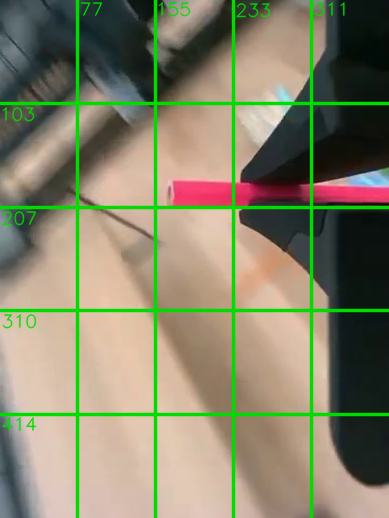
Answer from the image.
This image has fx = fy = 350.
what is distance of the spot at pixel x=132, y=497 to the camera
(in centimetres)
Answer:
31.4
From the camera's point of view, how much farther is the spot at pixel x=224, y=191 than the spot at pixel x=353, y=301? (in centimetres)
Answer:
5.9
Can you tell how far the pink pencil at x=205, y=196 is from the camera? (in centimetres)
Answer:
9.5
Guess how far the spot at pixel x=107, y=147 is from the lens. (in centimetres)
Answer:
63.1
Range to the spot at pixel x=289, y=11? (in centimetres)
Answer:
54.2
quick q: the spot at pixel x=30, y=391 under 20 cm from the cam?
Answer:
no
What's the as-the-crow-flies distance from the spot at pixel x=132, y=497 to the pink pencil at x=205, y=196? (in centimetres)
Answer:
31.3
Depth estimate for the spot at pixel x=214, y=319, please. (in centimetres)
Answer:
47.4
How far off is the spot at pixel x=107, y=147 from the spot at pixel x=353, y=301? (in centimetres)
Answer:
65.5
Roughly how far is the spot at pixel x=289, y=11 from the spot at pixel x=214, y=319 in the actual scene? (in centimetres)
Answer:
51.6
